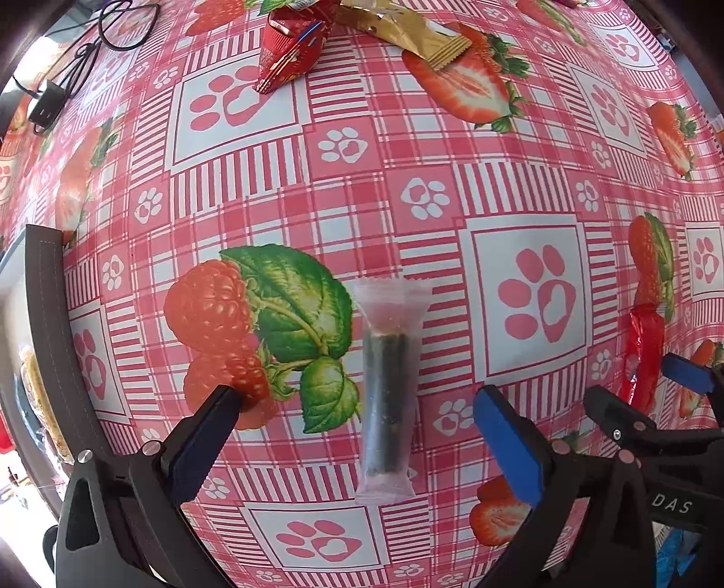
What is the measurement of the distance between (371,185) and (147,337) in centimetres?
12.5

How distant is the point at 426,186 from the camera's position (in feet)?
0.338

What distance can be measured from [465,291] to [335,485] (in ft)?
0.350

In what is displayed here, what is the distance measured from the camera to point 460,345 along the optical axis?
0.108m

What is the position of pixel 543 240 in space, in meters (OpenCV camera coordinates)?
(0.086, -0.031, 0.104)

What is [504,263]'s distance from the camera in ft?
0.343

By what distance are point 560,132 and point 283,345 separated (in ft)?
0.596

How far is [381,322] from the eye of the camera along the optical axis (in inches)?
4.08

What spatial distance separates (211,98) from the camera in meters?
0.098

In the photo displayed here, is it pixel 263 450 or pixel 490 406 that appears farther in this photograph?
pixel 263 450

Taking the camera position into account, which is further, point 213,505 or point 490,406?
point 213,505

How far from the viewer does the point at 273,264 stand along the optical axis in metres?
0.106

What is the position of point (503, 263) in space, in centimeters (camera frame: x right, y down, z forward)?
(6.2, -1.9, 10.5)

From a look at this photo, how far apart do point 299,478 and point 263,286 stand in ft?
0.299

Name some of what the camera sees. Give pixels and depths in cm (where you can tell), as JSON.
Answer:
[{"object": "red pointy pack", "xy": [289, 49]}, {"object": "plug", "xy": [49, 97]}, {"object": "gold pack", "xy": [407, 32]}, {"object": "clear snack pack", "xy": [388, 398]}, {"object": "tablecloth", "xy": [407, 135], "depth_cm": 10.1}, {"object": "dark-rimmed tray", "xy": [45, 316]}]

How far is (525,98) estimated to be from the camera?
97 mm

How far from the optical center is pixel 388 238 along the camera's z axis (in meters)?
0.105
